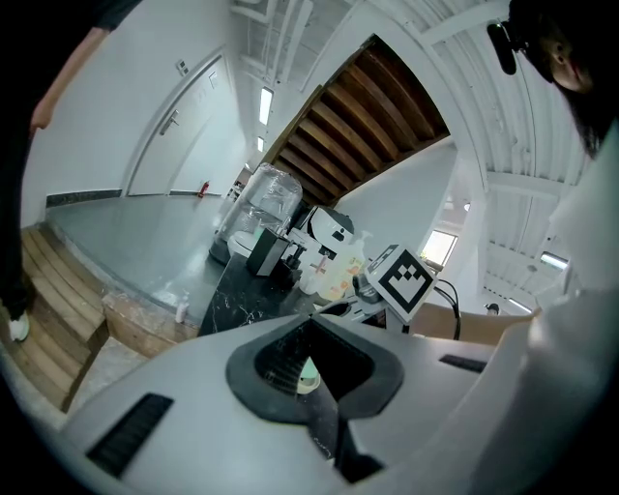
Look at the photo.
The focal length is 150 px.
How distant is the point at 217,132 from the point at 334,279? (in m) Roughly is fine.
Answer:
3.1 m
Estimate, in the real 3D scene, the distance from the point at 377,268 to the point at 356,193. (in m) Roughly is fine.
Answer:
2.2 m
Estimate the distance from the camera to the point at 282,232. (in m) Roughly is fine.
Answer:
0.4 m
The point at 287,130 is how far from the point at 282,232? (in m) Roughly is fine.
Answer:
2.1 m
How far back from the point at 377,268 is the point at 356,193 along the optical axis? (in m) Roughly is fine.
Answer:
1.9 m
